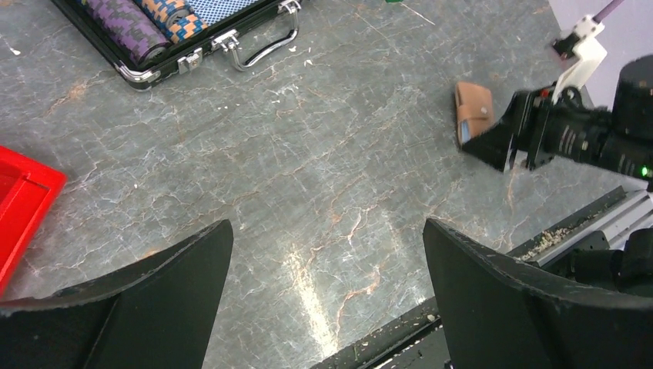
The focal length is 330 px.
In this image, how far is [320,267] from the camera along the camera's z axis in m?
0.367

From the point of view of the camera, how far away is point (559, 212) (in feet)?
1.801

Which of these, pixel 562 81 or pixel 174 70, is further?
pixel 562 81

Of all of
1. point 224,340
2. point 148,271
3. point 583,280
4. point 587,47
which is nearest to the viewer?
point 148,271

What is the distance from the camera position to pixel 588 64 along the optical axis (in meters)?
0.360

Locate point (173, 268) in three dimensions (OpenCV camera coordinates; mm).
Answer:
(-44, 23, 93)

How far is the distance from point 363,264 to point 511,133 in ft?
0.769

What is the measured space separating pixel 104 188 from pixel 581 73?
1.673 ft

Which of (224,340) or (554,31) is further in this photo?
(554,31)

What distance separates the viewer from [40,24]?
31.0 centimetres

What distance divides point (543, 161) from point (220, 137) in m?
0.382

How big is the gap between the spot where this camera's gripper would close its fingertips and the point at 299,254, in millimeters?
221

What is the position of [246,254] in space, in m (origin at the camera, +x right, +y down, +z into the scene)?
(-0.087, 0.070, 0.338)

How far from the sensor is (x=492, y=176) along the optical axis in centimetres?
50.3

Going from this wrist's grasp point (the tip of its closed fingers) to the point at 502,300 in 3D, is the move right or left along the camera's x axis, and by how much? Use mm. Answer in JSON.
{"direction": "right", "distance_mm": 44}

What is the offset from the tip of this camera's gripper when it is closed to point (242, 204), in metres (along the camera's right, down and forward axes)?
(-0.091, 0.000, 0.198)

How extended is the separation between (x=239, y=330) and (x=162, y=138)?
0.204 metres

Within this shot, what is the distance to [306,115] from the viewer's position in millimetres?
400

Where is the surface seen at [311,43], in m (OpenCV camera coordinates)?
(-0.026, -0.183, 0.425)

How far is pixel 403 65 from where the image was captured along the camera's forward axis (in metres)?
0.479

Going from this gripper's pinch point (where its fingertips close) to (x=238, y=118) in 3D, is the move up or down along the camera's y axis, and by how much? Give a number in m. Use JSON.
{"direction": "up", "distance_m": 0.093}

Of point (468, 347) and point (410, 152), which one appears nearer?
point (468, 347)

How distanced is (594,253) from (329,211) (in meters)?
0.421

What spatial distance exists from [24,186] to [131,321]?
0.251 m

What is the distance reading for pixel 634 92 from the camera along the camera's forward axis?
0.287m

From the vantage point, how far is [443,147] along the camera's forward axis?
0.476m

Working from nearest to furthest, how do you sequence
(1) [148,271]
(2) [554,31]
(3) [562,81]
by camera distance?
1. (1) [148,271]
2. (3) [562,81]
3. (2) [554,31]
